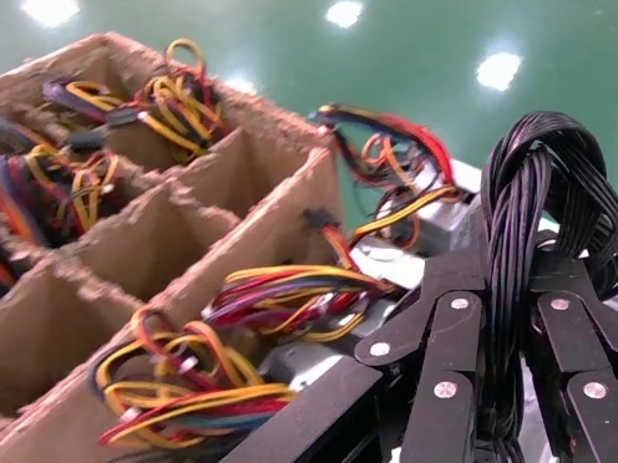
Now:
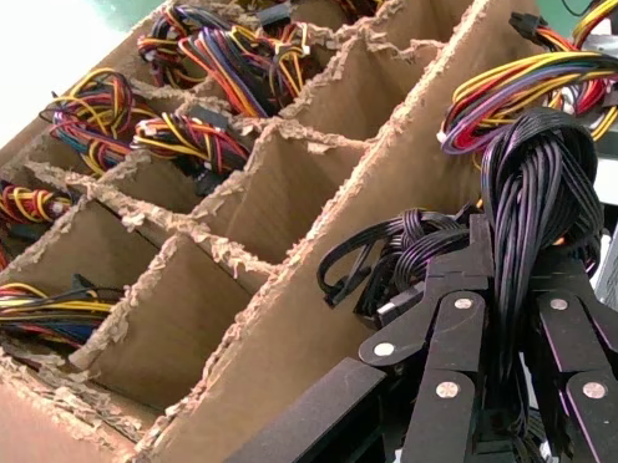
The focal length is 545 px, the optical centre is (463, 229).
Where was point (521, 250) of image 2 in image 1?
moved
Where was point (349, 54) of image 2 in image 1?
[150, 201]
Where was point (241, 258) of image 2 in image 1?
out of view
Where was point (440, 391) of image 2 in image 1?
on the gripper
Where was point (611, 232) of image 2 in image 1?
hidden
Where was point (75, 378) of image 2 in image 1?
out of view
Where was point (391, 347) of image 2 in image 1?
on the gripper
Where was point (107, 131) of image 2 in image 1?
out of view
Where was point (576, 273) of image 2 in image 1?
on the gripper
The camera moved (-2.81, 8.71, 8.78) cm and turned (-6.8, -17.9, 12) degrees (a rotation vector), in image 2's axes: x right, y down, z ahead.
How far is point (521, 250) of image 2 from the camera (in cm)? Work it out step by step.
Match in image 1: it moved, so can't triangulate
Depth ≈ 12.8 cm
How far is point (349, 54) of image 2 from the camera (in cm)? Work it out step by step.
Match in image 1: (150, 201)
Lens distortion: small
Corrected for the turn = (150, 201) rotated by (6.8, 17.9, -12) degrees = (340, 185)
Parallax in y = 185 - 54 = 131 px
Pixels from centre = 185 - 229 = -44 px
Depth = (focal length × move down - pixels from centre × move ahead) / parallax = (545 × 8.71 - (-44) × 8.78) / 131 = (4746.95 - (-386.32)) / 131 = 5133.27 / 131 = 39.2 cm
